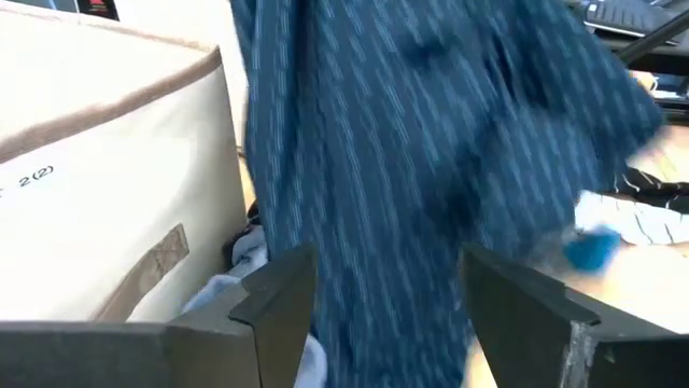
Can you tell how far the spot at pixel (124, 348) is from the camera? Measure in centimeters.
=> 3.5
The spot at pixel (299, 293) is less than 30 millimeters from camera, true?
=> No.
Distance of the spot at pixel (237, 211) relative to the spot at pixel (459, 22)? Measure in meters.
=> 0.210
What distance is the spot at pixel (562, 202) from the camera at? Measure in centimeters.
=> 14.9
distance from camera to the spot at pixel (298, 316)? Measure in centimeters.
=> 8.5
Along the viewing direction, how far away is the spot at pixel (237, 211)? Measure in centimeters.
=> 28.5
